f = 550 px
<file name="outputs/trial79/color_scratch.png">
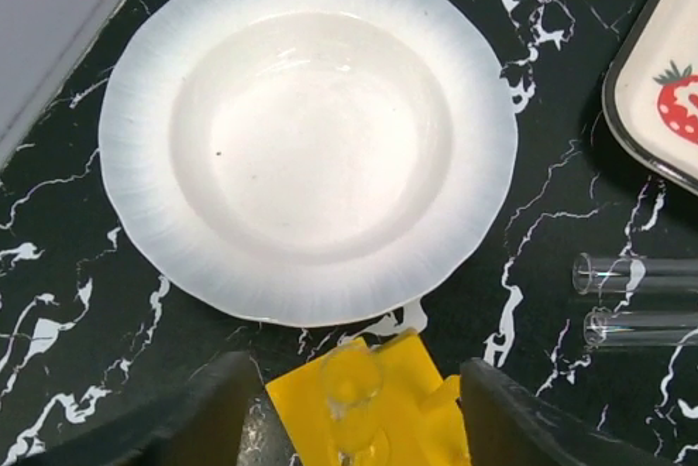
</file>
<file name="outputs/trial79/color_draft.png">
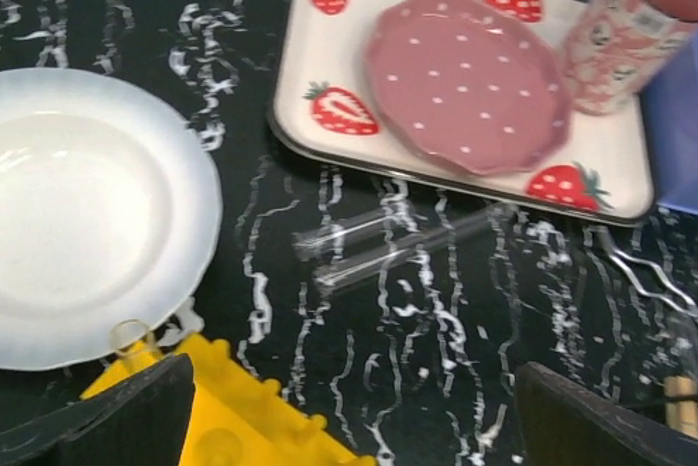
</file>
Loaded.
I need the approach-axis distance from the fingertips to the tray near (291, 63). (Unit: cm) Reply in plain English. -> Around 36.6 cm forward.
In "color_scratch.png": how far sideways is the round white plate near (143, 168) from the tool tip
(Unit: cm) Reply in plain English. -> Close to 10.7 cm to the left.
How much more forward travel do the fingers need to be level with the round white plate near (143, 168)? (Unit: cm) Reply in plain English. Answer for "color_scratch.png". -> Estimated 14.0 cm.
